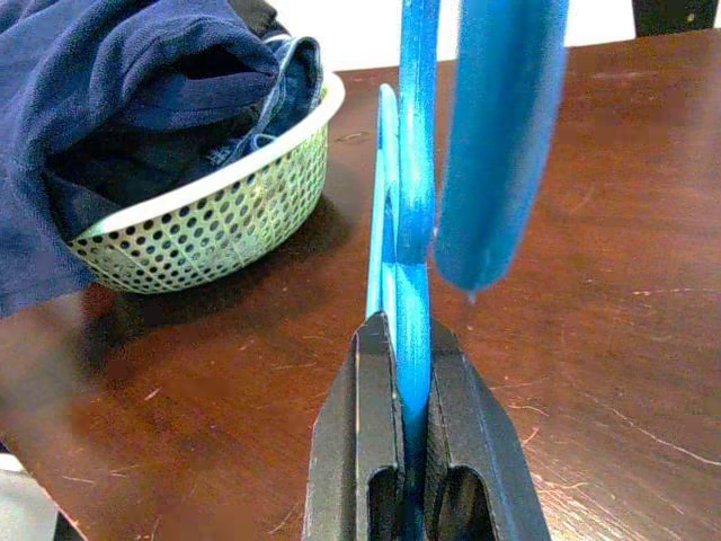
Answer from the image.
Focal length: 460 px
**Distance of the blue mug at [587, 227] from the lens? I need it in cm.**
I can't answer that: there isn't a blue mug in the photo.

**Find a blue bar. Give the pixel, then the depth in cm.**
[414, 282], 8.1 cm

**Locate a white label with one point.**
There isn't a white label in this view.

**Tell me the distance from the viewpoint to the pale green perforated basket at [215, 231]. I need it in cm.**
Approx. 25.5 cm.

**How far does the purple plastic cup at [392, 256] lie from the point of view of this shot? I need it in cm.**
This photo doesn't show any purple plastic cup.

